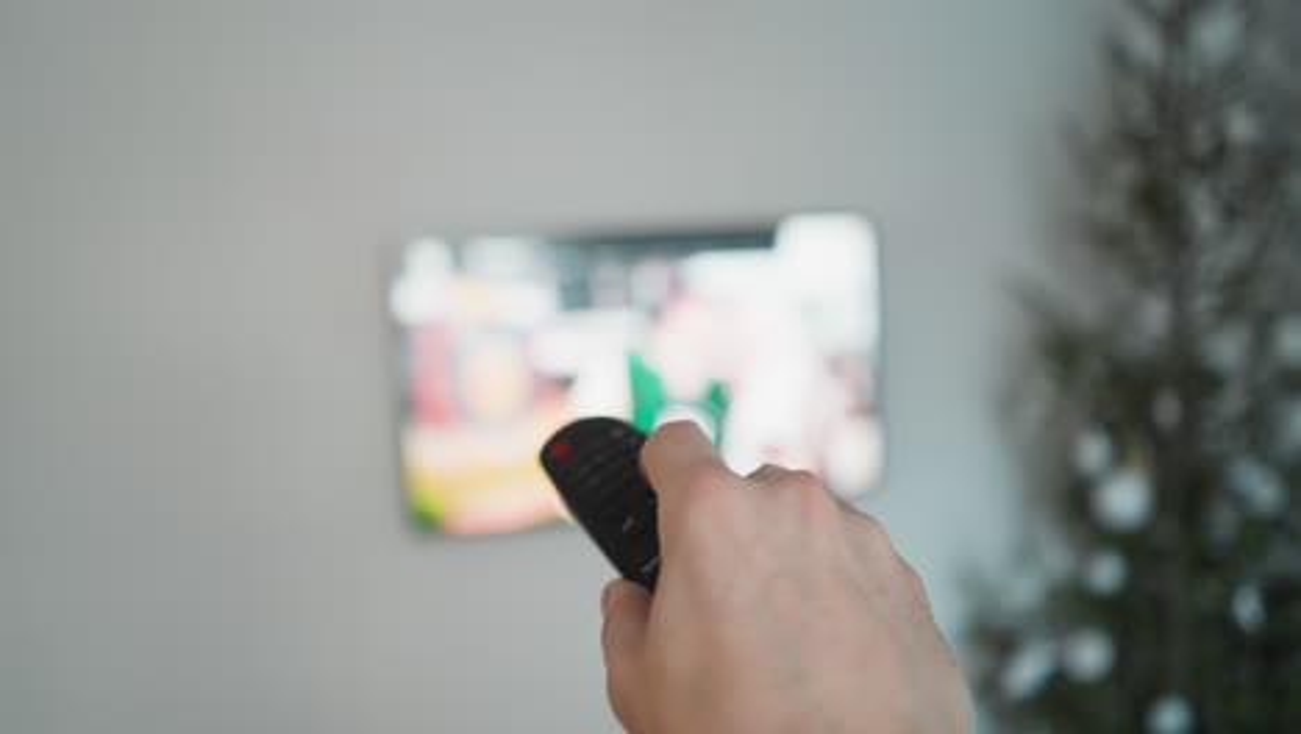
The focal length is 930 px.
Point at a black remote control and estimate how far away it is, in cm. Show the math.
Position in the image: (607, 490)
Endpoints: (576, 421), (651, 588)
Size in pixels = sqrt((651 - 576)^2 + (588 - 421)^2) = 183 px
Real size: about 8.0 cm
Distance from the camera = focal length * real size / size in pixels = 930 * 8.0 / 183 = 40.7 cm
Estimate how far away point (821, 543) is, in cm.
28.3
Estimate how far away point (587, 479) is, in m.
0.410
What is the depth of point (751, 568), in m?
0.274
